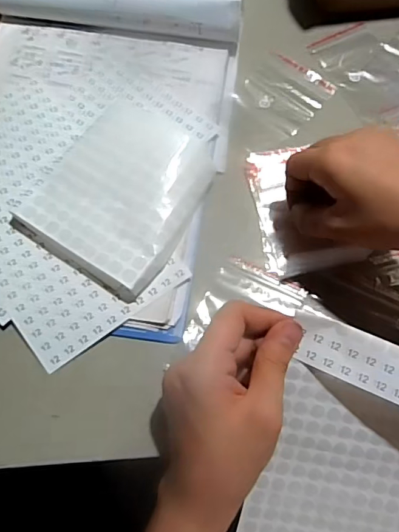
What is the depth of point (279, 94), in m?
0.420
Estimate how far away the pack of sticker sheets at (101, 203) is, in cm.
35.6
